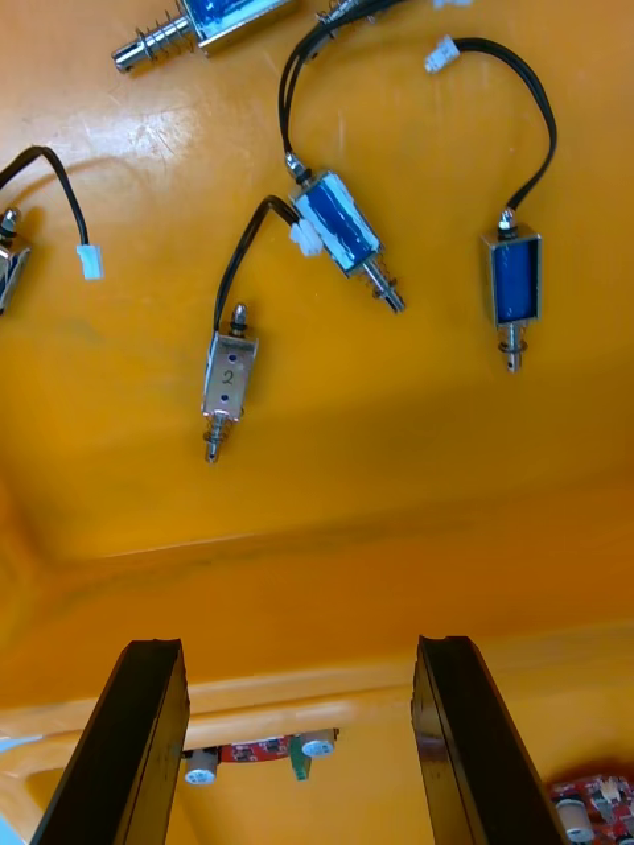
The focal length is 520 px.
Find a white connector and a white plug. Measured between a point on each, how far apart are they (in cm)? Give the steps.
White connector: pixel (445, 50), depth ≈ 14.3 cm
White plug: pixel (304, 235), depth ≈ 16.3 cm
Difference across the image ≈ 6.0 cm
Depth difference = 16.3 − 14.3 = 2.0 cm
Total distance = √(difference across the image² + depth difference²) = √(6.0² + 2.0²) = 6.3 cm
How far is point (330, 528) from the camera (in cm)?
22.0
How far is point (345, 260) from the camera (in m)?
0.161
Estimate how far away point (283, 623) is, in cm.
18.3
